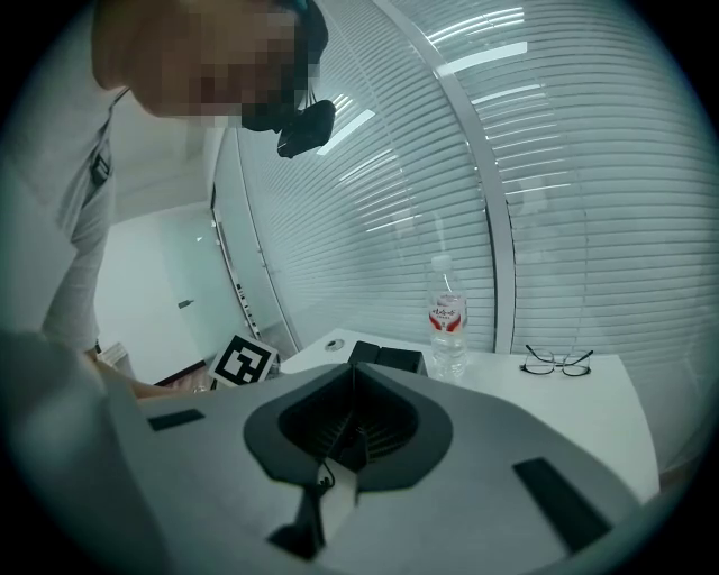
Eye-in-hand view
> I want to know how far the surface at (218, 319) is from the surface at (251, 203). (Unit: centimetres) Roughly is fine.
221 centimeters
> Tell me the distance between the camera and the bottle. (Unit: centimetres) Roughly is fine.
25 centimeters
> What's the distance between the surface at (211, 239) and the surface at (344, 136), in centimetres? Roughly is fine.
277 centimeters
